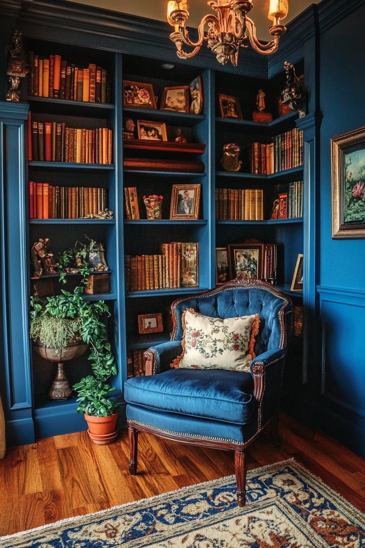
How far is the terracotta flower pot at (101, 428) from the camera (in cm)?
265.4
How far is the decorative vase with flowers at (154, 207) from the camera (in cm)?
305.3
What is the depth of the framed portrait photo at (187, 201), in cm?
312.5
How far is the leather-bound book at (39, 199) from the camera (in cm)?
270.9
